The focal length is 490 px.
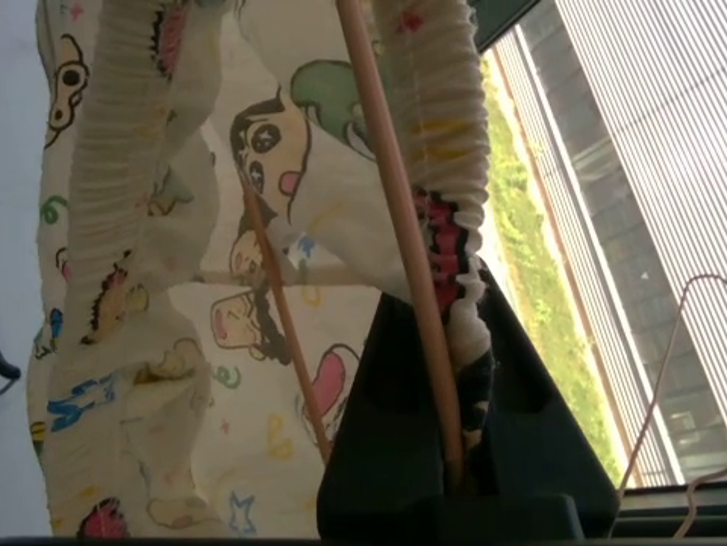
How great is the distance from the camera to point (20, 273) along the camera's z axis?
1.021m

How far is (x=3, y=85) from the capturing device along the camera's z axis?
1159mm

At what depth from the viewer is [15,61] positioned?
3.918 feet

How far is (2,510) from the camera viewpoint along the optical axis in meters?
0.861

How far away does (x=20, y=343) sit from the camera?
97.2 cm
